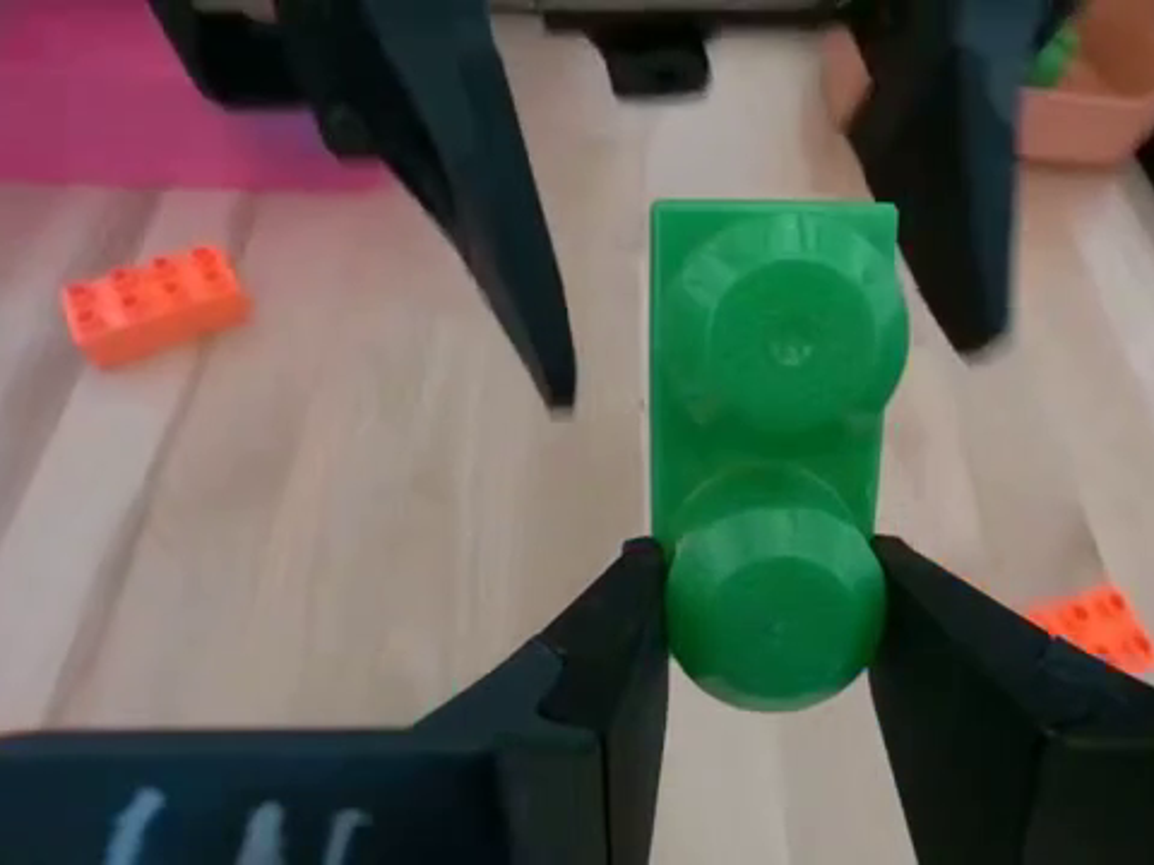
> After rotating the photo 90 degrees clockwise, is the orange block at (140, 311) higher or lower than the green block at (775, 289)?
Higher.
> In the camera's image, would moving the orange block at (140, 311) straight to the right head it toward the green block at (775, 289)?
Yes.
